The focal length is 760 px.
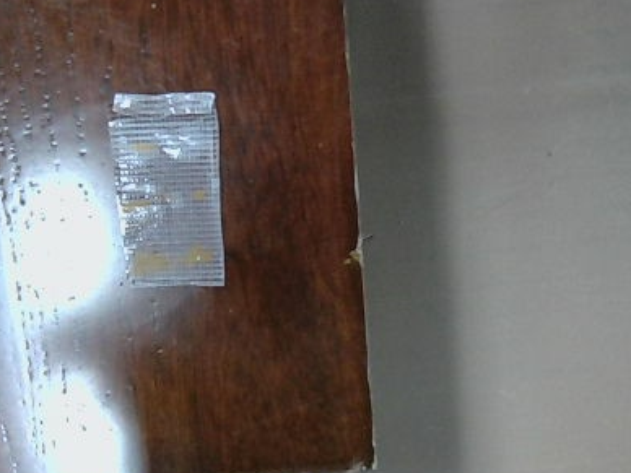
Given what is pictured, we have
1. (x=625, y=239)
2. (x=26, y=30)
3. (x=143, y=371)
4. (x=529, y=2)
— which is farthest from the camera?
(x=625, y=239)

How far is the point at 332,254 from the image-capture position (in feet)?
0.77

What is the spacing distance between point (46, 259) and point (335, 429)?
0.11m

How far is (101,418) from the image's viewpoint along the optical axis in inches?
9.51

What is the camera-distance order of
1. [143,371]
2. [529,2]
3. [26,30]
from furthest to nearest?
1. [529,2]
2. [143,371]
3. [26,30]

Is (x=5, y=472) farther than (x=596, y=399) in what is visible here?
No

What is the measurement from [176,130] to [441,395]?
29.6 centimetres

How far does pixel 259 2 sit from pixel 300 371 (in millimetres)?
113

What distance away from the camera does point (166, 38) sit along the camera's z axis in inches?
8.66

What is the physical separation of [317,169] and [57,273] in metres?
0.09

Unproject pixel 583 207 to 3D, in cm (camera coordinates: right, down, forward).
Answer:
(15.1, -1.6, 44.0)

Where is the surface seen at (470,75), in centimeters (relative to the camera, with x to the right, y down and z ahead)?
(8.4, -8.7, 42.0)

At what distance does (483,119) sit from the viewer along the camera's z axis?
42.6cm

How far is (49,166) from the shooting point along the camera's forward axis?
0.23 metres

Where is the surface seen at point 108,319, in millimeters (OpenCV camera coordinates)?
(-65, 26, 235)

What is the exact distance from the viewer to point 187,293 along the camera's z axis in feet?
0.77

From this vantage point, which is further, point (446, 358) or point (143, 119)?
point (446, 358)

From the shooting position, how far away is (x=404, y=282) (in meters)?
0.45

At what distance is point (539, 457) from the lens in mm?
477

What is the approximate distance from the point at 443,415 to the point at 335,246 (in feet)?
0.87

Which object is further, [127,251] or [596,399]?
[596,399]

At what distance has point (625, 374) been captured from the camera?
467 millimetres

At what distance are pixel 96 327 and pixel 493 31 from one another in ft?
0.92
